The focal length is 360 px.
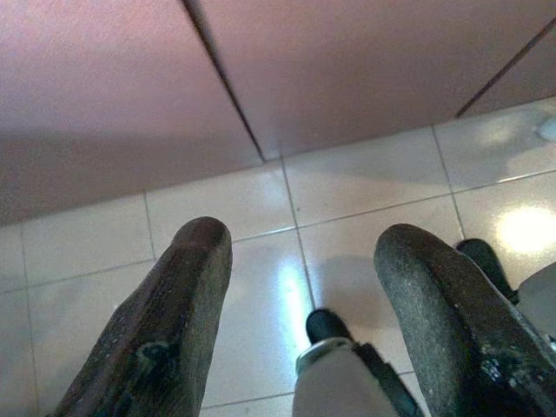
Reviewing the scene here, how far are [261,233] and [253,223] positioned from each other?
0.082 feet

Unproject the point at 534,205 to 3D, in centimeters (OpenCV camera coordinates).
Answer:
(45.9, -0.4, 62.0)

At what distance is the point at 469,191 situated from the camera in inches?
25.29

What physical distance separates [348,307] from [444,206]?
25.6cm

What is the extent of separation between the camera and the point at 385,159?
25.87 inches

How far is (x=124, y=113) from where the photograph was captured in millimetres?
358

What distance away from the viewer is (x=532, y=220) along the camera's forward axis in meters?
0.618

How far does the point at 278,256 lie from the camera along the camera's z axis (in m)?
0.669

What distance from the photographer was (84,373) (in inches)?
2.26

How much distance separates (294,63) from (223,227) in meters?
0.276

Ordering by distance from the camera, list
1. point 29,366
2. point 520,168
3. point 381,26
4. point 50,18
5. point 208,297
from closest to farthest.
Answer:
1. point 208,297
2. point 50,18
3. point 381,26
4. point 520,168
5. point 29,366

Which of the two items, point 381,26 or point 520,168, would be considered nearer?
point 381,26

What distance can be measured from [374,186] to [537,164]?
0.290 meters

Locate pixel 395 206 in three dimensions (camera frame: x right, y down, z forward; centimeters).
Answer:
(21.8, -0.3, 64.8)

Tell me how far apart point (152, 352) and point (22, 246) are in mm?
874

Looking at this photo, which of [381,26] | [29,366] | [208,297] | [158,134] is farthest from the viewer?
[29,366]

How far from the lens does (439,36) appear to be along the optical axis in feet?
1.108

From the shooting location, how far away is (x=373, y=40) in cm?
32.2

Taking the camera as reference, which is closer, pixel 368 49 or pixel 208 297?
pixel 208 297

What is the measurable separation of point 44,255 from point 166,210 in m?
0.285

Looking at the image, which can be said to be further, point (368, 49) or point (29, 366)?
point (29, 366)

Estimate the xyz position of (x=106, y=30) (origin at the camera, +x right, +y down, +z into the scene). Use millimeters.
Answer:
(-119, -123, 242)

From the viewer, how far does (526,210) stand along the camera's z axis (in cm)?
62.2
